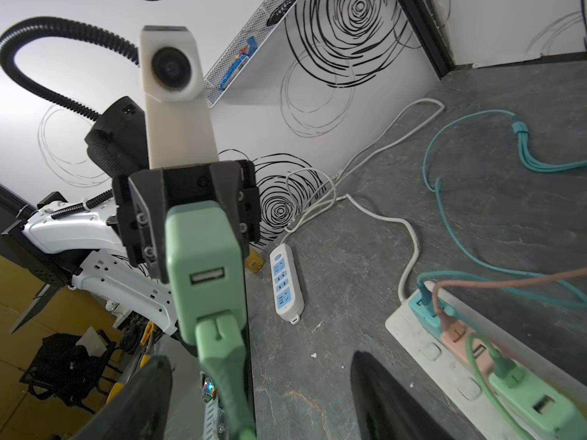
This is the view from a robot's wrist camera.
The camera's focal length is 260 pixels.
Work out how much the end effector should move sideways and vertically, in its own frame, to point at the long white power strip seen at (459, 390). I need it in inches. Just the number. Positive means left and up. (-7.2, -6.0)
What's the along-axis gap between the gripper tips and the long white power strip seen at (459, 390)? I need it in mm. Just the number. 87
